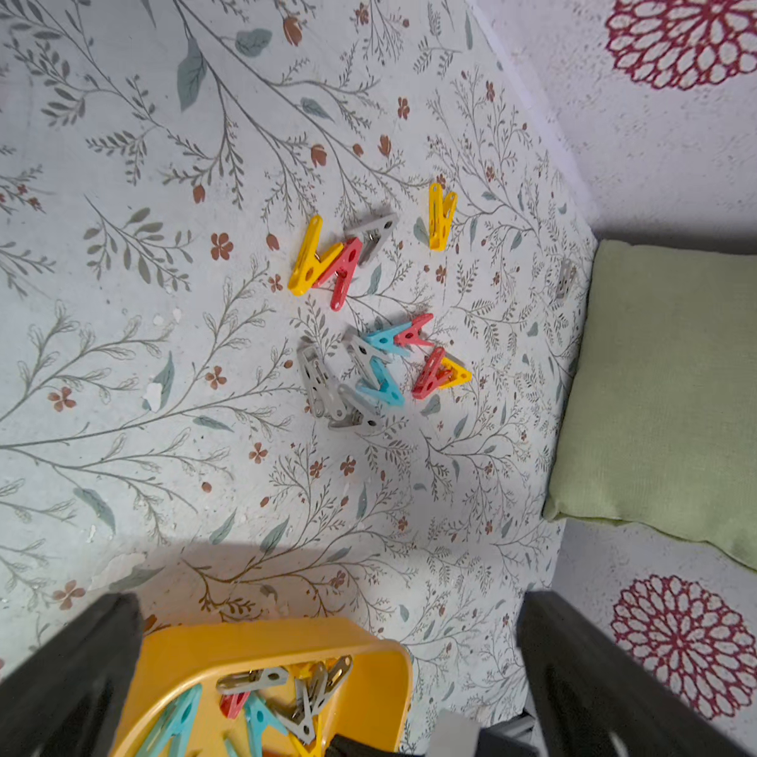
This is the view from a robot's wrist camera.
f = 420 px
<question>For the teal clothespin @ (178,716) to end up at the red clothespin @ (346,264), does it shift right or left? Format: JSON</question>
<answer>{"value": "right"}</answer>
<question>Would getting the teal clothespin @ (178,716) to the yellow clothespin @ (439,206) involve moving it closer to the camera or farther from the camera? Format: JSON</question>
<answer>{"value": "farther"}</answer>
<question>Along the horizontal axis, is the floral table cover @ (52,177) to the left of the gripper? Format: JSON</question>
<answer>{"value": true}</answer>
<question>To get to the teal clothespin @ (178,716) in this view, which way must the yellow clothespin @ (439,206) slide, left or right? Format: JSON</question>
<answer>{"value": "left"}</answer>
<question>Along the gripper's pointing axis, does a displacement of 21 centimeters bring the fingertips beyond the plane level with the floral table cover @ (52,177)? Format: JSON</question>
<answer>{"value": true}</answer>
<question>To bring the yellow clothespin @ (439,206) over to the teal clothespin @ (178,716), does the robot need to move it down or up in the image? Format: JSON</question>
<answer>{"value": "down"}</answer>
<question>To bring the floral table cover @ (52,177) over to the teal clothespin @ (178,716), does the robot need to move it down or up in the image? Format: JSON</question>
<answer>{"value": "down"}</answer>
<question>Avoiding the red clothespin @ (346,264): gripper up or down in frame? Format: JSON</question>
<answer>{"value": "down"}</answer>
